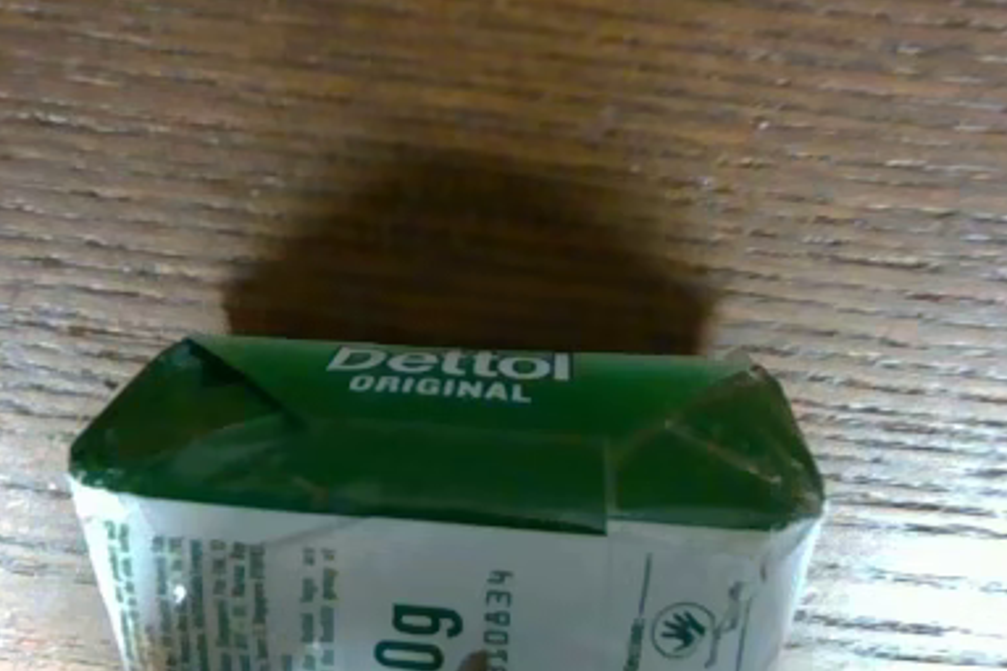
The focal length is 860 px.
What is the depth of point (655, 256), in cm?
7.8
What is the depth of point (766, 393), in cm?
6.8
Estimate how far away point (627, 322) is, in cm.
8.1
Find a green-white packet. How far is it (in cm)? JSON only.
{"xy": [450, 553], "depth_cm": 5.8}
